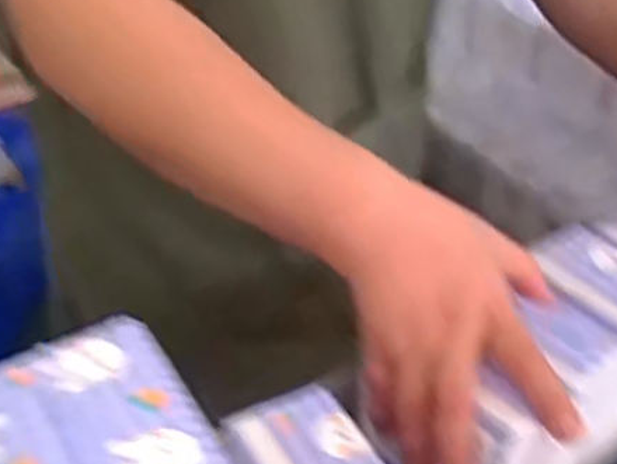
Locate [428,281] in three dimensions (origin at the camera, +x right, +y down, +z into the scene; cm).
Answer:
(6.4, 2.6, 48.2)

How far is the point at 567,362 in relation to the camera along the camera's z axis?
0.498 m

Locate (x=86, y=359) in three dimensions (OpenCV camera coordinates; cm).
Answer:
(-9.9, 5.8, 41.7)

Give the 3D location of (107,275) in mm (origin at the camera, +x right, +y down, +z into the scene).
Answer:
(-163, 37, 764)

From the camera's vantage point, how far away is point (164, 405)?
1.287 ft

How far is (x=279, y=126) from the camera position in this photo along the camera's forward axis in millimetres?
500

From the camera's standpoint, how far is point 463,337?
1.545 feet

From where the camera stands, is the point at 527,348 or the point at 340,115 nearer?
the point at 527,348

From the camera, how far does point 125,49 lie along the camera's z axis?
511mm

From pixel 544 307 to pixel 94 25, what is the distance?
296 millimetres

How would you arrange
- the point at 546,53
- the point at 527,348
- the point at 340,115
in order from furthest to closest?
the point at 546,53, the point at 340,115, the point at 527,348

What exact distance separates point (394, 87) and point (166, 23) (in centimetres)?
26.3

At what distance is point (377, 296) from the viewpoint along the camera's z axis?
492 mm

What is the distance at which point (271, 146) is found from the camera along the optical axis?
1.645 ft

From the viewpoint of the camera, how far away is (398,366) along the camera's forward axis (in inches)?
19.13

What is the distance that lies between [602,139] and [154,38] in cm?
49.0

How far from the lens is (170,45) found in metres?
0.506

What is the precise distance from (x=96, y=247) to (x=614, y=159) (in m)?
0.468

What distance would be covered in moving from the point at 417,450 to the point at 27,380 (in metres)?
0.202

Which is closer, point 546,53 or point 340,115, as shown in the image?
point 340,115

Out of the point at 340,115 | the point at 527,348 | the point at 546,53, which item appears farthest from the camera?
the point at 546,53

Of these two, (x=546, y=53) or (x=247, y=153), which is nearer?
(x=247, y=153)

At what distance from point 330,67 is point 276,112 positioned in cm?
17.5
